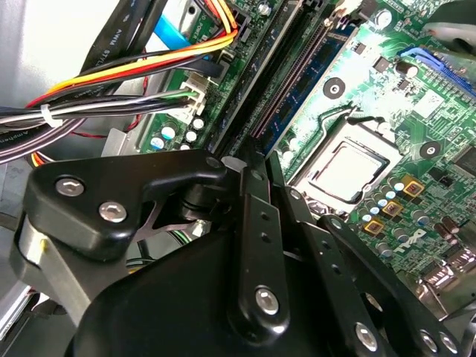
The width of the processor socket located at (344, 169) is 0.055 m.
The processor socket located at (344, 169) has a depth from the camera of 0.181 m.
